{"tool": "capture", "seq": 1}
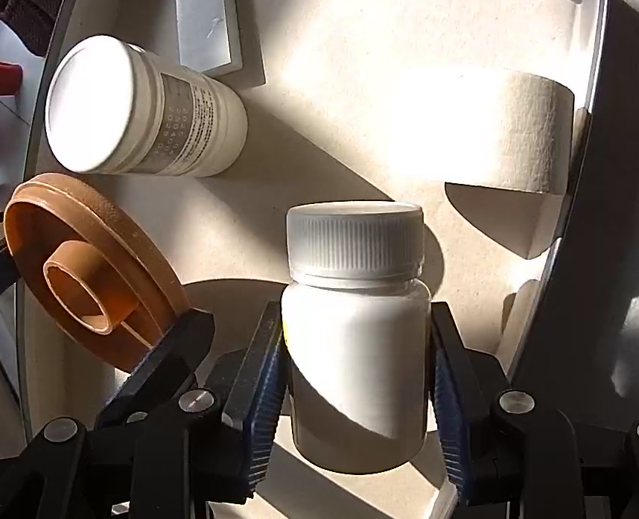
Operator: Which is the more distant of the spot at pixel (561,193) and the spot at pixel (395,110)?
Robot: The spot at pixel (395,110).
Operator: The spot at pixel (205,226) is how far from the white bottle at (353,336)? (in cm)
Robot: 10.5 centimetres.
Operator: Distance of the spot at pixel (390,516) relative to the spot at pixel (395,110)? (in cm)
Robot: 17.4 centimetres.
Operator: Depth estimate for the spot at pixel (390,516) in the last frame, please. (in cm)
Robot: 18.6 centimetres.
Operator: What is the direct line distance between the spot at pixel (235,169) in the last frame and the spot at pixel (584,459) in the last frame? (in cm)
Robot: 15.1 centimetres.
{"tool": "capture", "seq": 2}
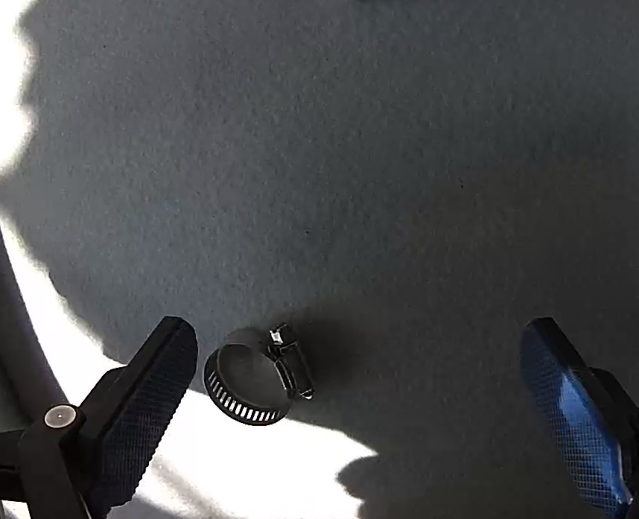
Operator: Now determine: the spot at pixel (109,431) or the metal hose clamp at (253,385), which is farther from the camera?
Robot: The metal hose clamp at (253,385).
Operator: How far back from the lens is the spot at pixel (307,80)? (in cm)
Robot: 15.0 centimetres.
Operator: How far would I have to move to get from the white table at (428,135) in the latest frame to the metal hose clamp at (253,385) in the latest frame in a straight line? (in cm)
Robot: 11.1 centimetres.
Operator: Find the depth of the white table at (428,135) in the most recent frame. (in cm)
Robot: 14.8 centimetres.
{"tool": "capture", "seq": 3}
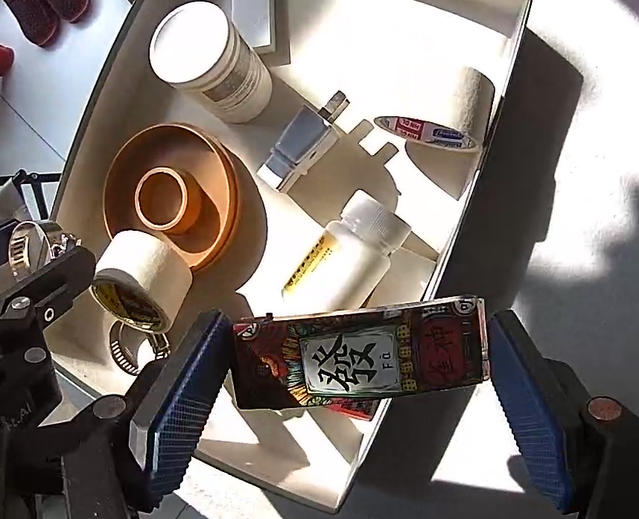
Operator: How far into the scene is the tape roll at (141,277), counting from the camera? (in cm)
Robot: 20.2 centimetres.
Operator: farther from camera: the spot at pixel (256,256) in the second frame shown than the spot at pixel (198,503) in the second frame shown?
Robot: No.
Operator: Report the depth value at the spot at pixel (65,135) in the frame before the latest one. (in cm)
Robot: 17.6 centimetres.
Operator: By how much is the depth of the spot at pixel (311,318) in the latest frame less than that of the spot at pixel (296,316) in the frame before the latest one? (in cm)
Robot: 6.1 centimetres.
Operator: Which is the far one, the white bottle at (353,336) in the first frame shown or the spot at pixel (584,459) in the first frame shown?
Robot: The white bottle at (353,336) in the first frame shown.
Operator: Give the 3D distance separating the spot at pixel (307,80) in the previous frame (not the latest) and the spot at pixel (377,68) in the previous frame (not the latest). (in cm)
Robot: 2.5 centimetres.
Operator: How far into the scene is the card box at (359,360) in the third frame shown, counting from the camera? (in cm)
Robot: 11.3 centimetres.
